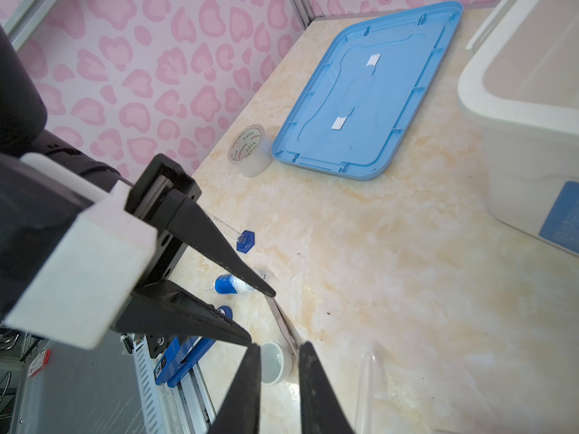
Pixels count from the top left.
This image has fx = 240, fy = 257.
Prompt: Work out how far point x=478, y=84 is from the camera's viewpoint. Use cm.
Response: Roughly 15.9 centimeters.

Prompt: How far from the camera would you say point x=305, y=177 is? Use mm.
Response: Depth: 442 millimeters.

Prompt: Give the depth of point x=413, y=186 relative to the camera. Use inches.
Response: About 13.2 inches from the camera.

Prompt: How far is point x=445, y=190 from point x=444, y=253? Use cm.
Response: It's about 7.8 centimeters.

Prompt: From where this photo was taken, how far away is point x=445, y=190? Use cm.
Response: Around 31.3 centimeters.

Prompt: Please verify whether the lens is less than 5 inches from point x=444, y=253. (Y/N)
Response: N.

